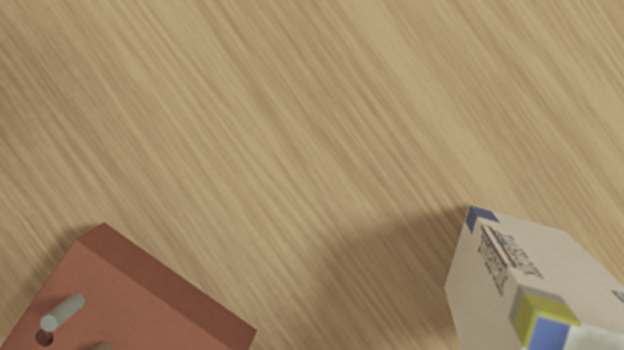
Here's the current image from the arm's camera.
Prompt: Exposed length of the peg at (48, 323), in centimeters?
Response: 2 centimetres

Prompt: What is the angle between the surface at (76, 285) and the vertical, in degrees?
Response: 89°

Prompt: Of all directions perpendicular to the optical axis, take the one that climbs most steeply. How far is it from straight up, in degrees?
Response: 81°

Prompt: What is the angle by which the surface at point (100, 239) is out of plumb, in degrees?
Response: 0°

